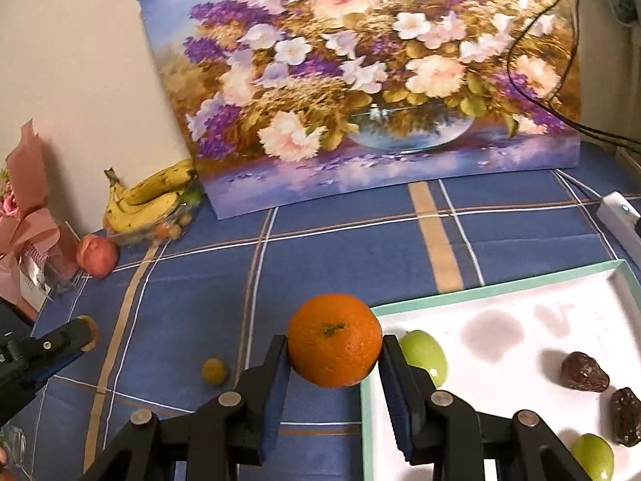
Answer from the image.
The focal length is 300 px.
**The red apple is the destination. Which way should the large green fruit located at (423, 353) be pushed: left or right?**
Left.

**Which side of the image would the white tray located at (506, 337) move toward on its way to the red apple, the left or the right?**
Left.

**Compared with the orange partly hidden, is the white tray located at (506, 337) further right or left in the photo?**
Right.

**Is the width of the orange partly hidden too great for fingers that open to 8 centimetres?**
Nope.

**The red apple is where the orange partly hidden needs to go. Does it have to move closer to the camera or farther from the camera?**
Farther.

